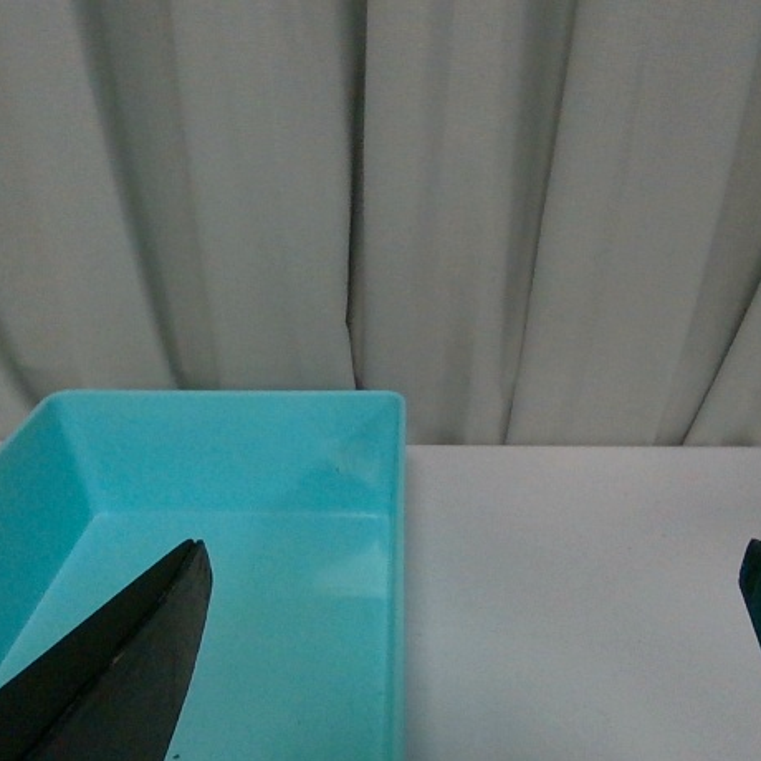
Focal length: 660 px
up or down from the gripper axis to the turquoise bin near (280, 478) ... down
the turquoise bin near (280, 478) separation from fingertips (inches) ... 15.2
